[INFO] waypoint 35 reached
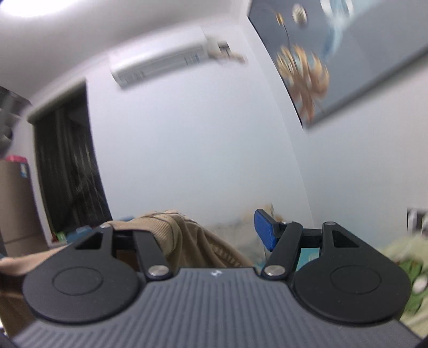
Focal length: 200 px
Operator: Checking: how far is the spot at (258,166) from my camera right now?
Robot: about 1.47 m
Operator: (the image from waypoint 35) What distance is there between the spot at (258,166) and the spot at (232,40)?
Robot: about 1.14 m
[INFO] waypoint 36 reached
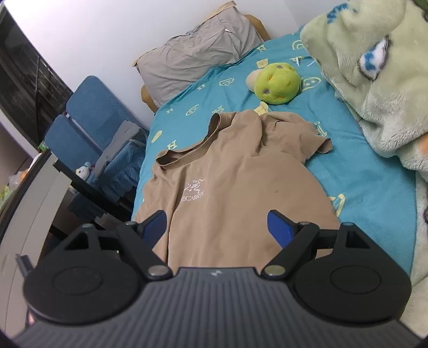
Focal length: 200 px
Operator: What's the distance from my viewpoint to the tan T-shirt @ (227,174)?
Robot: about 0.39 m
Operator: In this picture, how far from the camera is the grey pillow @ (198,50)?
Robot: about 0.88 m
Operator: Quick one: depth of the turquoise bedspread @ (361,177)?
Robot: about 0.25 m
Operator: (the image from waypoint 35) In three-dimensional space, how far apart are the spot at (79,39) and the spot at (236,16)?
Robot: about 1.44 m
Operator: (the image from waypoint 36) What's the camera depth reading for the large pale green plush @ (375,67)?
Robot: about 0.17 m
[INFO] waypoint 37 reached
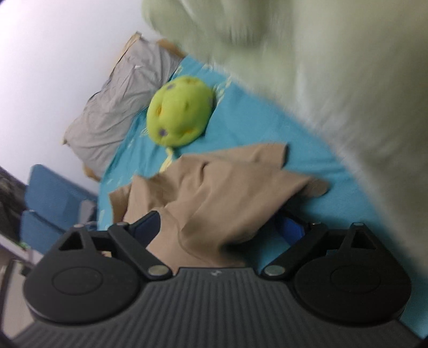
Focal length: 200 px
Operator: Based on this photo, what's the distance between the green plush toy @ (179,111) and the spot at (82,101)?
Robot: about 0.92 m
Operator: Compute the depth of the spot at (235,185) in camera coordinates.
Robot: about 0.14 m
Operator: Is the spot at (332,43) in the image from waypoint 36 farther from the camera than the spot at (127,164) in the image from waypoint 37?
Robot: nope
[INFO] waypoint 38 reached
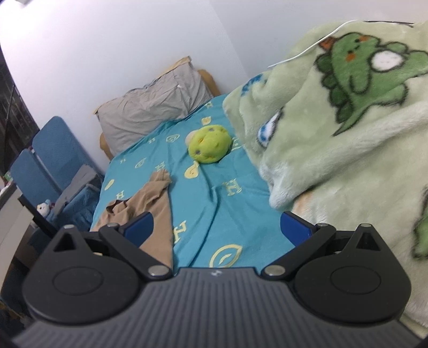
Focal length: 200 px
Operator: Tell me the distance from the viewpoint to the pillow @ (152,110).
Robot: about 1.03 m
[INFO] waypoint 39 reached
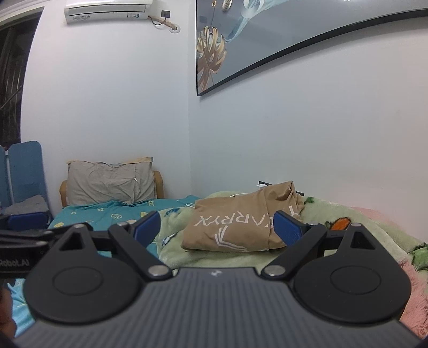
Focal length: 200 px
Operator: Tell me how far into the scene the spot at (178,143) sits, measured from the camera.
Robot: about 1.63 m
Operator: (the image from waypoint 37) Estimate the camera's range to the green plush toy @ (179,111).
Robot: about 0.29 m
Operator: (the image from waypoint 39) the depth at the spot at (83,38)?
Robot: about 1.15 m
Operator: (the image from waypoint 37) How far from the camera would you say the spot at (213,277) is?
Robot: about 0.05 m
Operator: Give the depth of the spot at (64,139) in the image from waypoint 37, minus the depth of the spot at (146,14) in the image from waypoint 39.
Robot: -0.49 m
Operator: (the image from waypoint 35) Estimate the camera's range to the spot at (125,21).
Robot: about 1.23 m
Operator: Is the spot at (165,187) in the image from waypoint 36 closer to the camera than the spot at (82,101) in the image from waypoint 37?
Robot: yep
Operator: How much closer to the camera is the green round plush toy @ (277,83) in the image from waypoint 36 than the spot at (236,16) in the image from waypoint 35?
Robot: 1.00 m
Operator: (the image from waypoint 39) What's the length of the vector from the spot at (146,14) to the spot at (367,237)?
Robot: about 1.96 m
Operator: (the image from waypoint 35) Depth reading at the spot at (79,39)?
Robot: about 1.16 m
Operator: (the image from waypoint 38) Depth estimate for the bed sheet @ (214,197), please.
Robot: about 0.45 m
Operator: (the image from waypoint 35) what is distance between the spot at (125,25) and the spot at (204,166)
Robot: about 1.42 m
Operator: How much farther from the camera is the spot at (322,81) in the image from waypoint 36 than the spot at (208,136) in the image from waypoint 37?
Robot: 0.13 m
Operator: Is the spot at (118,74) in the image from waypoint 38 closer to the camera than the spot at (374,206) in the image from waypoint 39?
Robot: nope
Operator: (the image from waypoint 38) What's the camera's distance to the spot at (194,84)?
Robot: about 1.06 m
